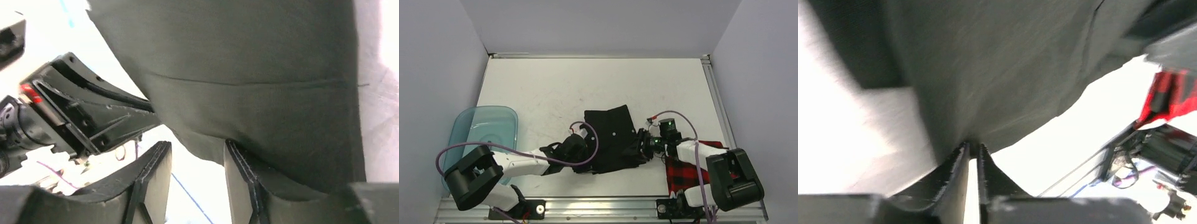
Estimate the straight-line distance from the gripper tips to the check shirt at (1170,92).
A) 43.0 cm
B) 28.8 cm
B

How far should the hand move laterally to line up with the black shirt at (997,42)?
1.2 cm right

How far must I push the gripper forward so the fingertips line up with the black shirt at (997,42)?
2.9 cm

